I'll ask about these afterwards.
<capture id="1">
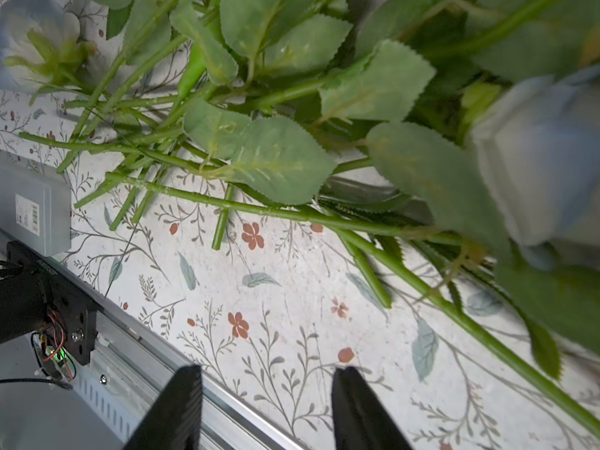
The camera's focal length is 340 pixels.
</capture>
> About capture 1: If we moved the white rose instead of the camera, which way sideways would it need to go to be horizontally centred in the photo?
left
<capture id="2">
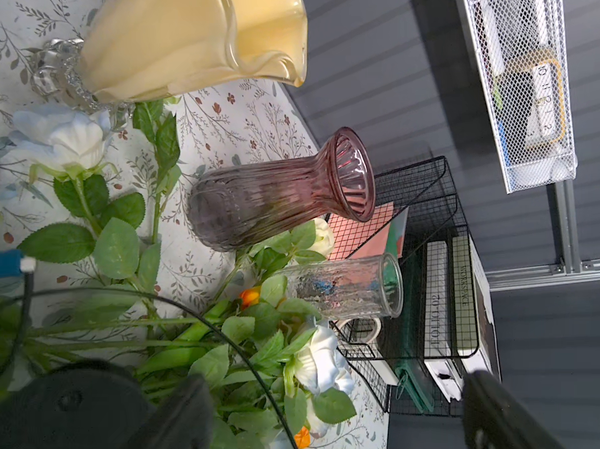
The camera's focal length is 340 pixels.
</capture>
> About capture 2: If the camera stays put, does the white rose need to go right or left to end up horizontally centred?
right
